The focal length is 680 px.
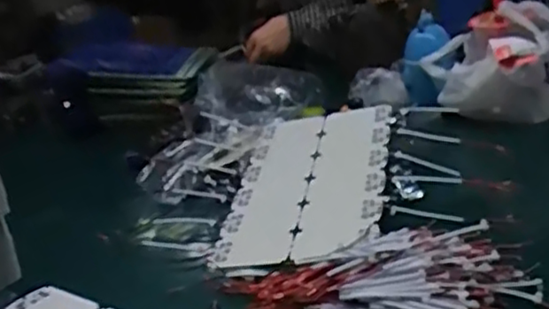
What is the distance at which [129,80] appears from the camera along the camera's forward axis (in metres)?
1.219

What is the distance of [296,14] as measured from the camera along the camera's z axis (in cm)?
142.6

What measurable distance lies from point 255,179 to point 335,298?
30.3 centimetres

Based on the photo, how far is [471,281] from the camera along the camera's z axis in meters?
0.543

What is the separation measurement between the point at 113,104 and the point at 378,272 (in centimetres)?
79.0

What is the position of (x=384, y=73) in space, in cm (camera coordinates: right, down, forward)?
(16.9, -12.3, 104.8)

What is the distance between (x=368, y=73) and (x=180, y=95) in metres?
0.369

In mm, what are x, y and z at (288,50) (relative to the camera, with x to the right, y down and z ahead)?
(29, -221, 1442)

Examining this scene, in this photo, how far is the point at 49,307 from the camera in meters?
0.614

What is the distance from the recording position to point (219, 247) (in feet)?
2.414

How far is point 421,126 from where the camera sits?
0.889 m

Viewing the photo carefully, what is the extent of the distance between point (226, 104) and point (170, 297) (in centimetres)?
43.3

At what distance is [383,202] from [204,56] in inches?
26.11

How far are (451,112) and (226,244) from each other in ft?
1.158

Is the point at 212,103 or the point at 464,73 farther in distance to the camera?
the point at 212,103

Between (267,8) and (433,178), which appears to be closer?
(433,178)

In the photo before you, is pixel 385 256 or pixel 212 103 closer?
pixel 385 256

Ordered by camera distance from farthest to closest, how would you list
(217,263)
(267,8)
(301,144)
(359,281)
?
(267,8) > (301,144) > (217,263) > (359,281)

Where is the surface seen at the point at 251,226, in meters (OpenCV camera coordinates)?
(-0.026, 0.080, 0.763)

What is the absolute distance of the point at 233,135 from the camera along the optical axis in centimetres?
99.0

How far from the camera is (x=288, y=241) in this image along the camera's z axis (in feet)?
2.357

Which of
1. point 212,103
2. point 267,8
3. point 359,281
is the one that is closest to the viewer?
point 359,281

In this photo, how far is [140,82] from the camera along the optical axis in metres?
1.205
